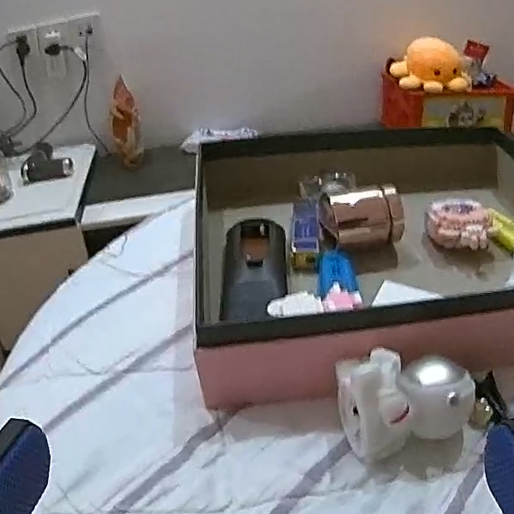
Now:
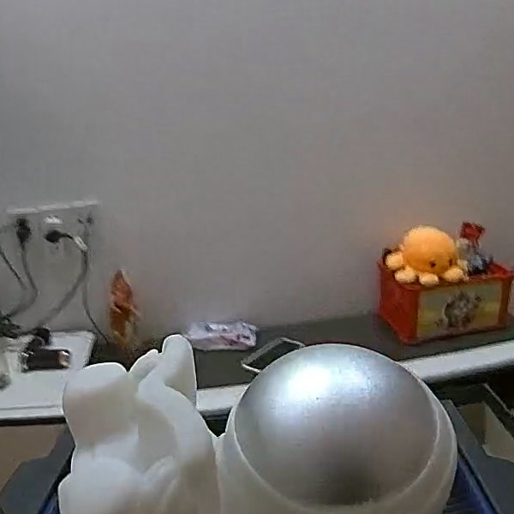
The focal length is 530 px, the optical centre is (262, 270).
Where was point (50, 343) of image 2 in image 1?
[52, 155]
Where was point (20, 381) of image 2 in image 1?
[22, 193]
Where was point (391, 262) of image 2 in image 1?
[395, 70]
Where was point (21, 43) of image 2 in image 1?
out of view
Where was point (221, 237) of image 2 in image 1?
[223, 43]
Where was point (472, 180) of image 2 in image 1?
[477, 0]
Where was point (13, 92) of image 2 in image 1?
out of view
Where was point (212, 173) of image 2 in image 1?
out of view
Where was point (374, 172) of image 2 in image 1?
out of view
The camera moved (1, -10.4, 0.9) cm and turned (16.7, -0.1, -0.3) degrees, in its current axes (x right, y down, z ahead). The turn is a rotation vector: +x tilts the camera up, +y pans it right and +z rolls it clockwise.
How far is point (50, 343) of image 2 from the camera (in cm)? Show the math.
Same point in image 1: (52, 155)
Lens distortion: too large to triangulate
Depth ≈ 125.8 cm
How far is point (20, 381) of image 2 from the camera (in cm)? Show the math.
Same point in image 1: (22, 193)
Lens distortion: too large to triangulate
Depth ≈ 110.1 cm
